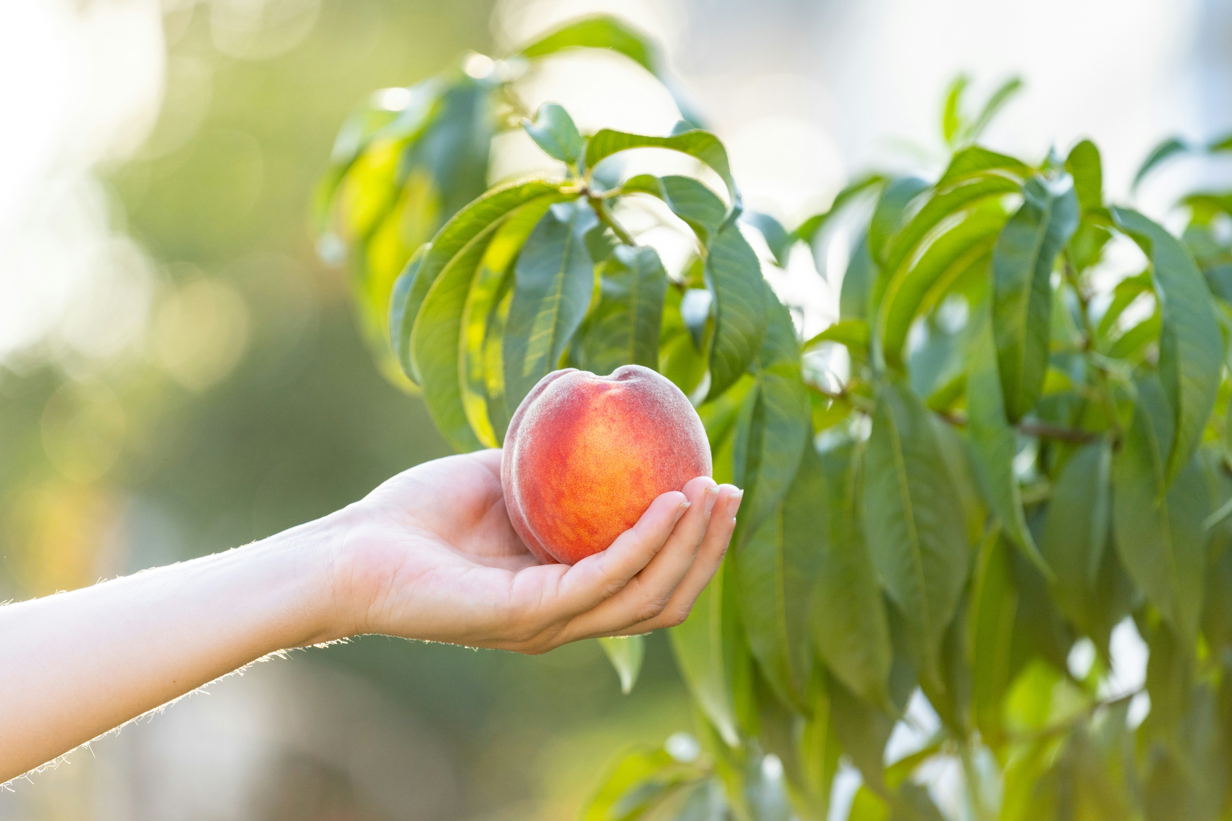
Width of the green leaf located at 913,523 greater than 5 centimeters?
No.
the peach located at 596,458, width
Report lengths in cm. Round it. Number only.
7
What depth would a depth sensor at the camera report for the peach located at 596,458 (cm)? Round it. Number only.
42
